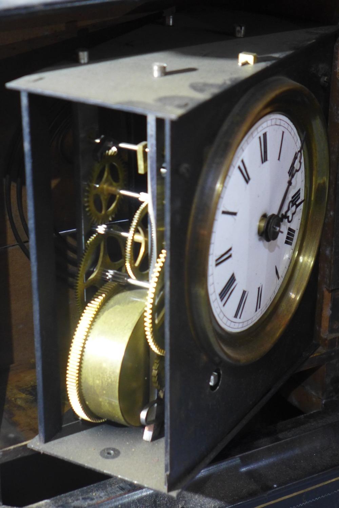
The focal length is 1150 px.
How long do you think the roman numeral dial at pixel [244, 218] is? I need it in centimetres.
Probably 11 cm.

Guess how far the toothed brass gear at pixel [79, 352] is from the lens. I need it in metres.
About 0.56 m.

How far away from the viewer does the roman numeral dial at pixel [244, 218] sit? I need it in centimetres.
Depth: 55 cm.

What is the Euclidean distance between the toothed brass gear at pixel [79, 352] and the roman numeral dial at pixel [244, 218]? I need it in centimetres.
They're about 10 cm apart.

